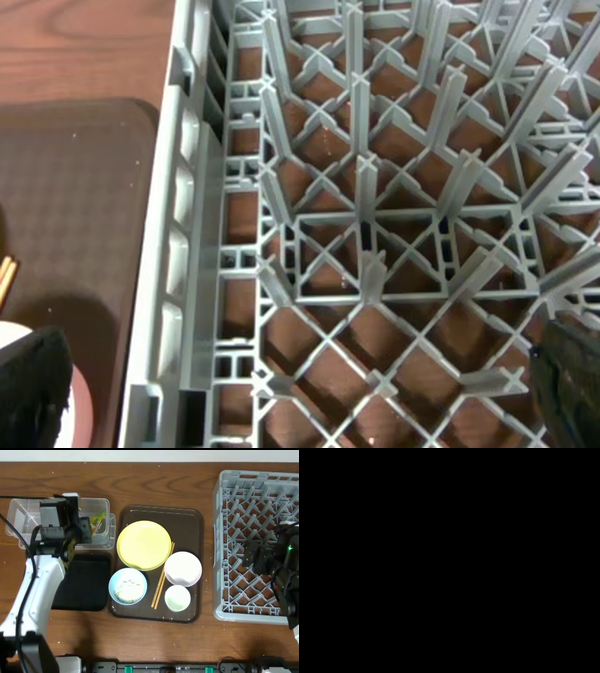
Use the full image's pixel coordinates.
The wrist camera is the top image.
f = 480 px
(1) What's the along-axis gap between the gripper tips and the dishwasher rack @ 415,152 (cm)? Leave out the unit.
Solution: 24.8
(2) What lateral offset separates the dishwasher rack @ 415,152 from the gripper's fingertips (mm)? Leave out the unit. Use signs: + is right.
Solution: +85
